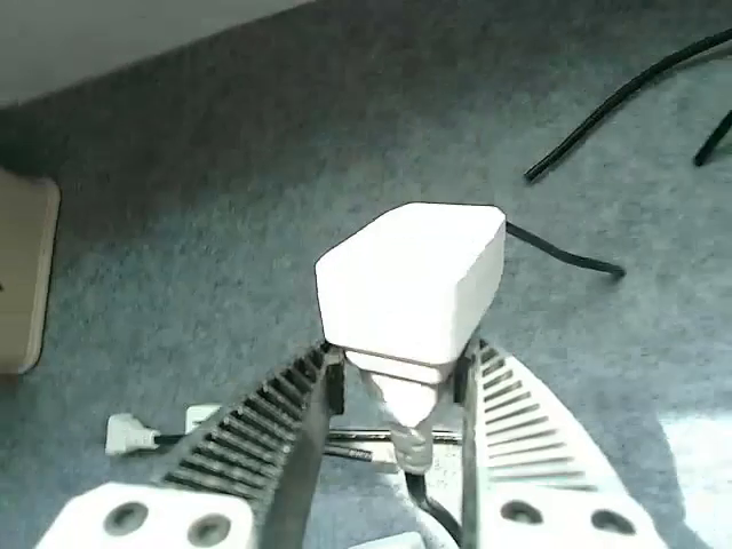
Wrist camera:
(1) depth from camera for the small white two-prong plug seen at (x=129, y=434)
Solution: Roughly 30.1 centimetres.
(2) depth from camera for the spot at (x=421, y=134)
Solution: Roughly 28.1 centimetres.
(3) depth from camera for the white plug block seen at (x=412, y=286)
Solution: Roughly 10.4 centimetres.
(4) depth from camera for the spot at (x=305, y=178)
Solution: Roughly 30.0 centimetres.
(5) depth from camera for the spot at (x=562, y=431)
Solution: Roughly 9.0 centimetres.
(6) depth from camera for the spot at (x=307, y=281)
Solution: Roughly 29.0 centimetres.
